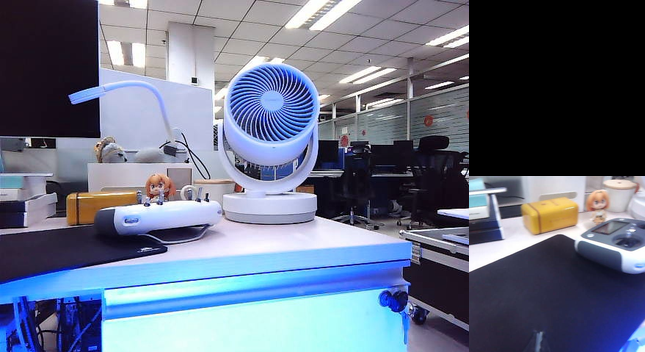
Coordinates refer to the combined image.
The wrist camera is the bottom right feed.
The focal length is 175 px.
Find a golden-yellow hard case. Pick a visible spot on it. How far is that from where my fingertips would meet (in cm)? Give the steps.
Where the fingertips would meet: pixel (539, 335), depth ≈ 9.5 cm
Golden-yellow hard case: pixel (550, 214), depth ≈ 44.1 cm
Ahead = object depth - fingertip depth = 44.1 - 9.5 = 34.6 cm
Right of the fingertips ≈ -0.6 cm
Down from the fingertips ≈ -16.3 cm
Total distance = sqrt(ahead^2 + right^2 + down^2) = sqrt(34.6^2 + (-0.6)^2 + (-16.3)^2) = 38.3 cm
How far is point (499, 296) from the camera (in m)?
0.283
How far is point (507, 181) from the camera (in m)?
0.615
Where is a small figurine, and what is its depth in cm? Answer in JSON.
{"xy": [599, 204], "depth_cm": 42.9}
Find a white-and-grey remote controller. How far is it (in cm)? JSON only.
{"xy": [626, 245], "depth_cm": 30.3}
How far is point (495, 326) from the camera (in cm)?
24.0
